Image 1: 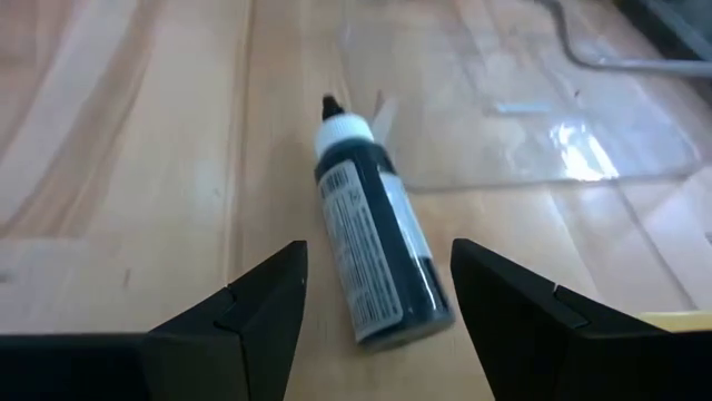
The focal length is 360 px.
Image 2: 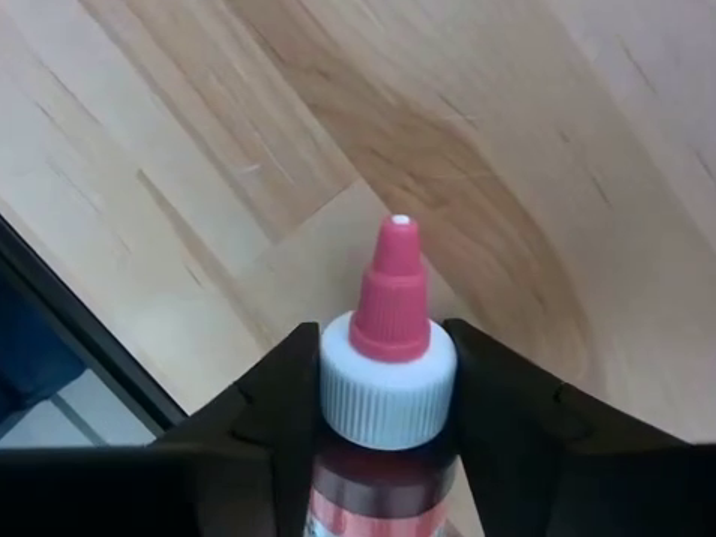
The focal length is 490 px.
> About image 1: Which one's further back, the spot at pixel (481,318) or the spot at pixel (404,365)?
The spot at pixel (404,365)
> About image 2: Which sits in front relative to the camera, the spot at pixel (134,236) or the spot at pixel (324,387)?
The spot at pixel (324,387)
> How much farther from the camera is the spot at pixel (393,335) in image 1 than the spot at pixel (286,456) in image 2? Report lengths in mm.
44 millimetres
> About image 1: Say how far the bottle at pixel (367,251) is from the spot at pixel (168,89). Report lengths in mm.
Approximately 143 millimetres
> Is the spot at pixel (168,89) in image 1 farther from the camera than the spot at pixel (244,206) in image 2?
Yes
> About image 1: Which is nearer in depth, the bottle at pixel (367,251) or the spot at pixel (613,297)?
The bottle at pixel (367,251)
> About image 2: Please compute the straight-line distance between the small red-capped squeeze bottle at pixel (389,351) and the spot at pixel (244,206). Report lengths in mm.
Approximately 49 millimetres
